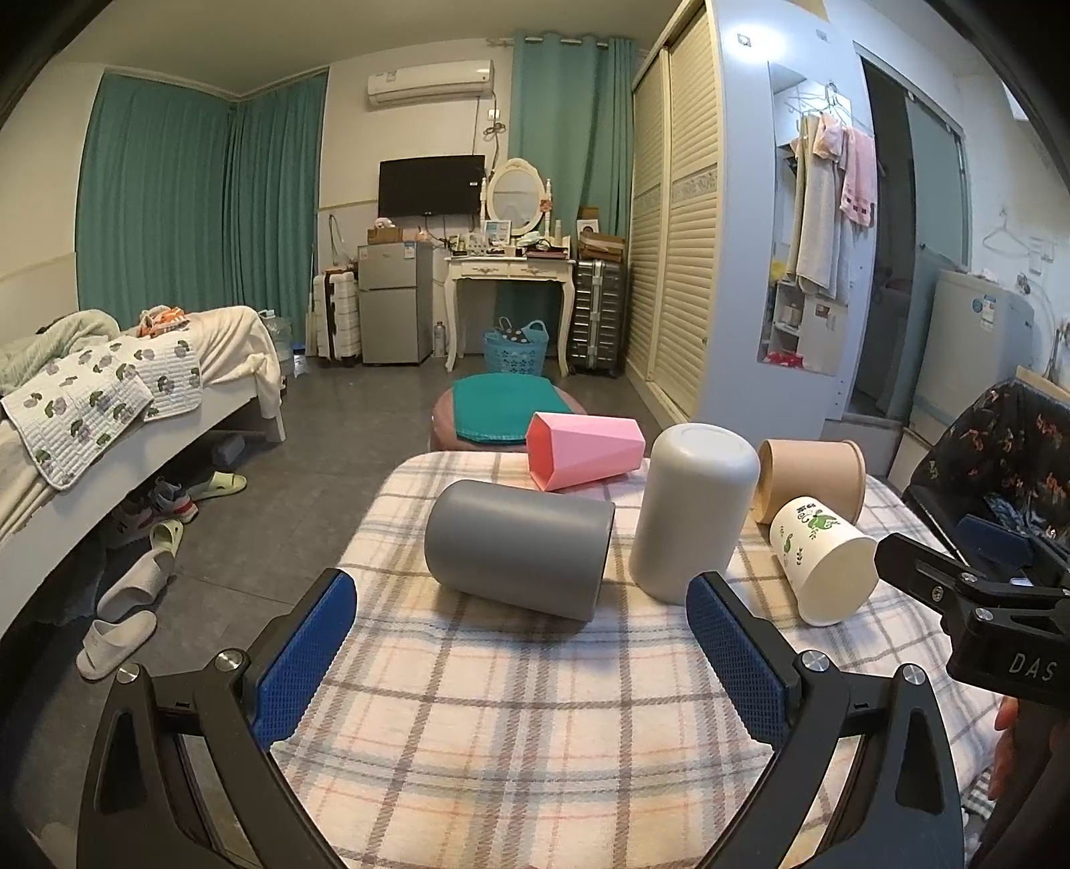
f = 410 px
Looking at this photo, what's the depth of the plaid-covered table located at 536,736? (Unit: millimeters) 164mm
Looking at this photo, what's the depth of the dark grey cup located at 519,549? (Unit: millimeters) 210mm
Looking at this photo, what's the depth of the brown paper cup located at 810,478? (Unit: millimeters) 268mm
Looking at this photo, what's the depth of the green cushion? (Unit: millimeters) 632mm
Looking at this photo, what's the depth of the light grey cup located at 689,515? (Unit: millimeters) 217mm
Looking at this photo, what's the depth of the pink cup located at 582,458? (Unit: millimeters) 344mm
